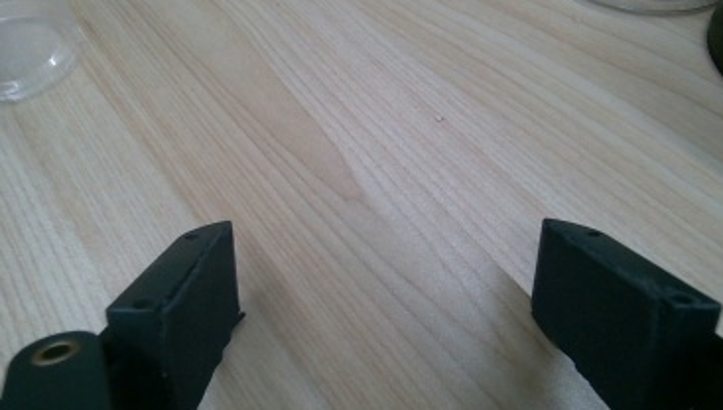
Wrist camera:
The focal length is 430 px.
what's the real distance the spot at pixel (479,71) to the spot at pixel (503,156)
Roughly 3.6 cm

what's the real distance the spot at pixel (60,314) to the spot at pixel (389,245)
Roughly 8.3 cm

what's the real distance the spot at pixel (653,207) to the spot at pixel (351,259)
Roughly 8.5 cm

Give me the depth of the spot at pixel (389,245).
Roughly 11.2 cm

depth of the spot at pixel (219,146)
Roughly 12.8 cm

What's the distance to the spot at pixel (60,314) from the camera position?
Roughly 10.1 cm

